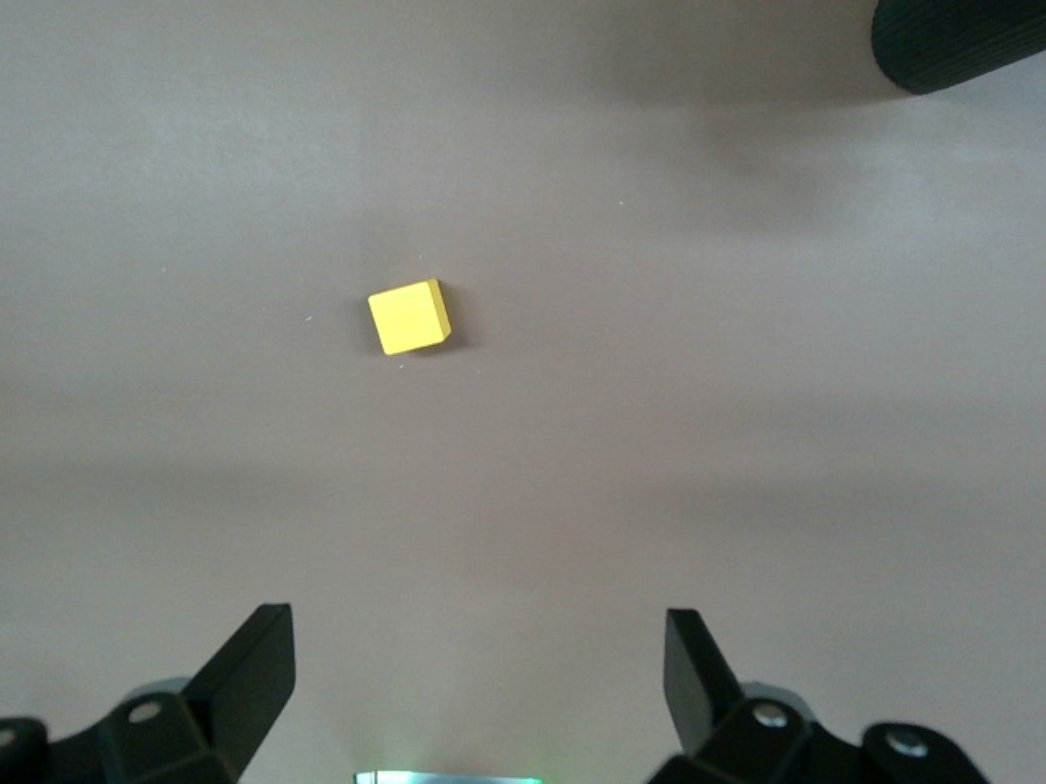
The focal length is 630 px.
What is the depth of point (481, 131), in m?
0.511
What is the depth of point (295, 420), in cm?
56.8
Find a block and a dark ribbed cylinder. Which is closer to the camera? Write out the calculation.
Block: pixel (409, 314), depth: about 49.6 cm
Dark ribbed cylinder: pixel (932, 44), depth: about 42.6 cm
Depths: 42.6 < 49.6
Closer: dark ribbed cylinder
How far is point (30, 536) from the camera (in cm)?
59.9
